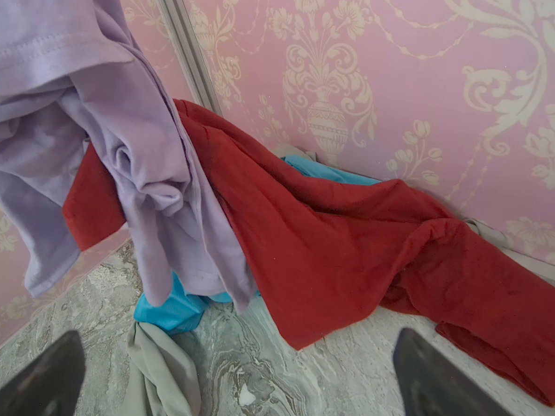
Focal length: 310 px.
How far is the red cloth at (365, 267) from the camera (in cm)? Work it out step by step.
Actual size: about 19.4 cm
Edges: (344, 326), (398, 180)
Apparent size = sqrt((398 - 344)^2 + (326 - 180)^2) = 156 px
Depth = focal length * actual size / apparent size = 310 * 19.4 / 156 = 38.6 cm
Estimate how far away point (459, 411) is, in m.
0.067
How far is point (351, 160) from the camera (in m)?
0.538
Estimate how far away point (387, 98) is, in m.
0.424
